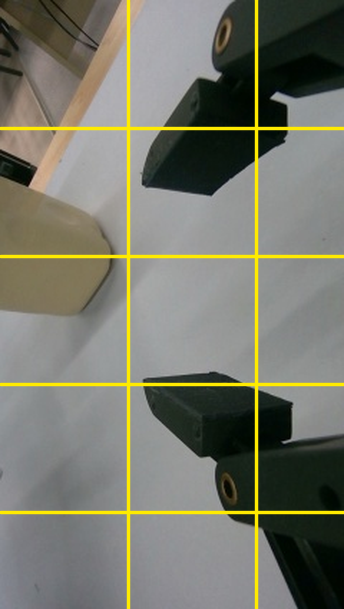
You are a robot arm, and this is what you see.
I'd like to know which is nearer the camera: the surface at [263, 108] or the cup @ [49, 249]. The surface at [263, 108]
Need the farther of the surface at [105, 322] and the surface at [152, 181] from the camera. The surface at [105, 322]
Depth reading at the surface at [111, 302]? 273 millimetres
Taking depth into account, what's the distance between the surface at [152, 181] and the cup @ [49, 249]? 154 millimetres
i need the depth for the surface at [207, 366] 199 millimetres
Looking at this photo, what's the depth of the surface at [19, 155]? 2354 millimetres
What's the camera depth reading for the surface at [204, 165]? 93 millimetres
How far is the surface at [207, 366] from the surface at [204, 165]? 134 millimetres
